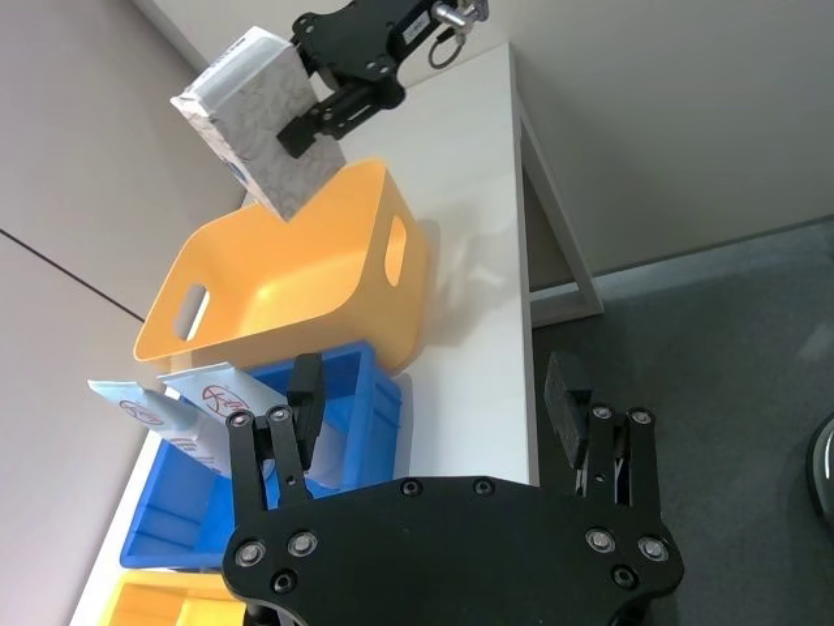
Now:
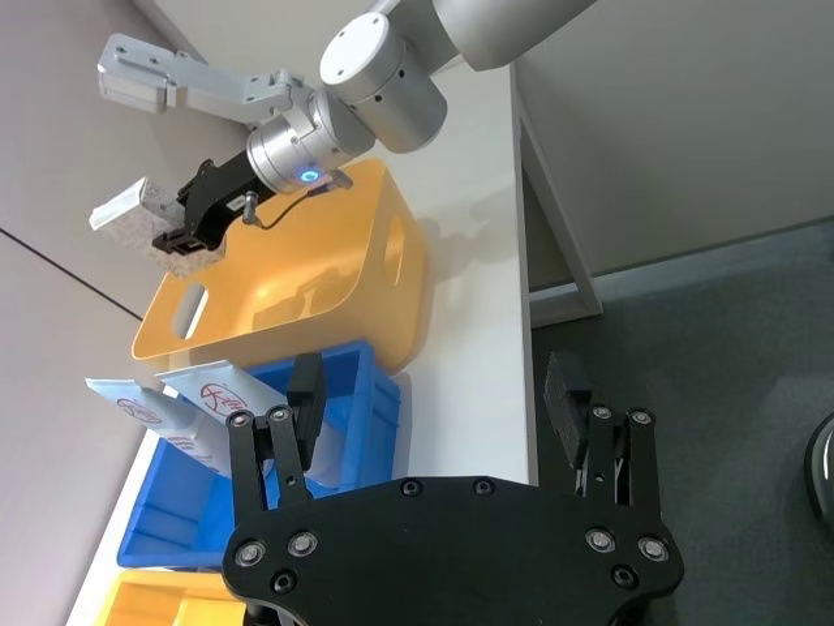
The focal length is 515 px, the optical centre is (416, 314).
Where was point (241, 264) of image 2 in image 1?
[242, 265]
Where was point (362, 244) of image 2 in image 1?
[363, 246]
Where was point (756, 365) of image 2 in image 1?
[757, 365]
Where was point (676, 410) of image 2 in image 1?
[678, 409]
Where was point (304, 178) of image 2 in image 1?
moved
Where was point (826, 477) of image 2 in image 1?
[827, 477]
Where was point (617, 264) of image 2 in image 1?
[617, 263]
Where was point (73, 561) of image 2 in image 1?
[76, 562]
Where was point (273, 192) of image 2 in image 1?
moved
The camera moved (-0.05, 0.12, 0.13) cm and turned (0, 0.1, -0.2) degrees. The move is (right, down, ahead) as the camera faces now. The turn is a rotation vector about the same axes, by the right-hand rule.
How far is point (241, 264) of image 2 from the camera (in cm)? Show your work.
Same point in image 1: (242, 265)
Lens distortion: small
Without the rotation = (242, 265) rotated by (0, -0.1, 0.2) degrees = (241, 264)
Disparity in x = 241 - 241 = 0 px, too small to triangulate
Estimated depth ~ 61.4 cm
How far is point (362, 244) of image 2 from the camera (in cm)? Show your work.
Same point in image 1: (363, 246)
Lens distortion: small
Without the rotation = (363, 246) rotated by (0, -0.1, 0.2) degrees = (362, 246)
Disparity in y = 246 - 244 = 2 px, too small to triangulate
Estimated depth ~ 58.3 cm
